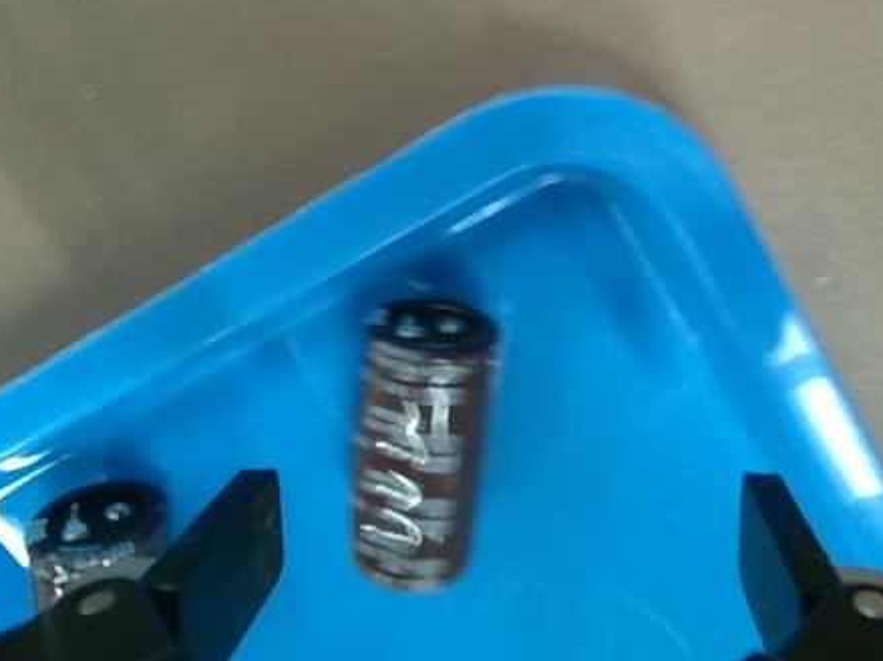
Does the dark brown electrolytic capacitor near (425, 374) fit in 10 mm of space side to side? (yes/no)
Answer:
no
